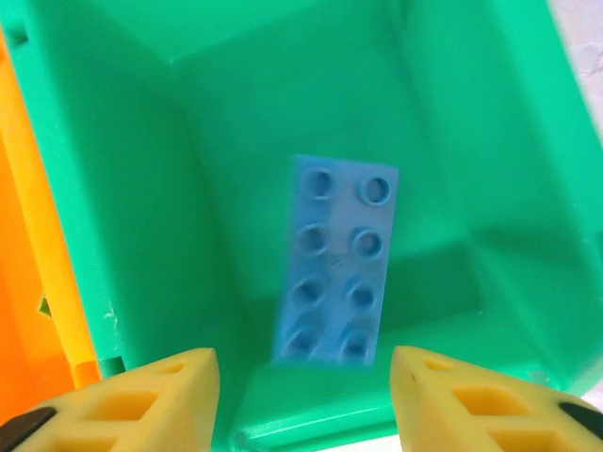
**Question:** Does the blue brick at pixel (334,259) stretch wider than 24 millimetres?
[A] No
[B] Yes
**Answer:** B

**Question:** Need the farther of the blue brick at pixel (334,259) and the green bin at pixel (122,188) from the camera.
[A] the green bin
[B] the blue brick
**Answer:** B

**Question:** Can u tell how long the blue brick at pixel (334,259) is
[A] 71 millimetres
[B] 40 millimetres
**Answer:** A

